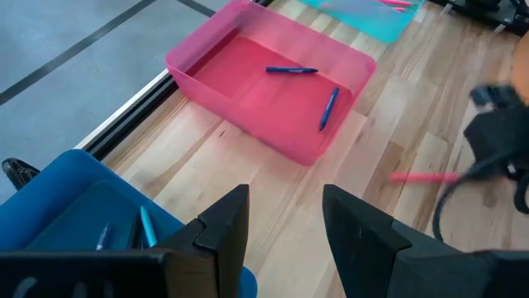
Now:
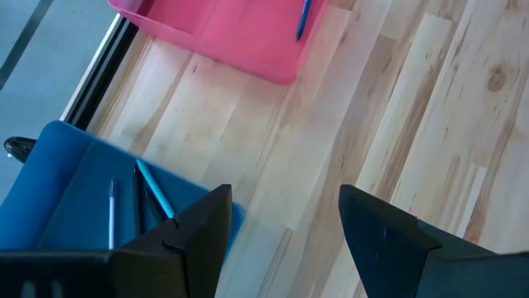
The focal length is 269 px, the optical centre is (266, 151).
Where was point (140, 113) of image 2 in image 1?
[158, 163]
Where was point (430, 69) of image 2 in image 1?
[433, 177]
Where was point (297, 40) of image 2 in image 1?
[320, 130]
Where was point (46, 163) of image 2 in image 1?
[44, 190]
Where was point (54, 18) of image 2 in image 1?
[70, 71]
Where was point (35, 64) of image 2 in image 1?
[31, 104]
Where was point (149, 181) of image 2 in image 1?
[148, 233]
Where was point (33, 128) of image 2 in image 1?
out of view
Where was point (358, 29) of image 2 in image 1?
[372, 132]
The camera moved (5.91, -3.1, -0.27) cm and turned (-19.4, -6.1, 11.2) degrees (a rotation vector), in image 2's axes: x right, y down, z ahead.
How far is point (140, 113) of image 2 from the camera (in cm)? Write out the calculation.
Same point in image 1: (158, 163)
Lens distortion: small
With the camera's turn undone = (158, 163) rotated by (19.4, 6.1, -11.2) degrees = (183, 90)
Shift in x = 183 − 140 = 43 px
Pixels from centre = 183 − 266 = -83 px
Depth = (focal length × move right − pixels from centre × move ahead) / shift = (269 × 5.91 − (-83) × (-0.27)) / 43 = (1589.79 − 22.41) / 43 = 1567.38 / 43 = 36.5 cm
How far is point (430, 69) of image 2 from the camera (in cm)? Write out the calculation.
Same point in image 1: (433, 177)
Lens distortion: small
With the camera's turn undone = (433, 177) rotated by (19.4, 6.1, -11.2) degrees = (478, 42)
Shift in x = 478 − 430 = 48 px
Pixels from centre = 478 − 266 = 212 px
Depth = (focal length × move right − pixels from centre × move ahead) / shift = (269 × 5.91 − 212 × (-0.27)) / 48 = (1589.79 − (-57.24)) / 48 = 1647.03 / 48 = 34.3 cm
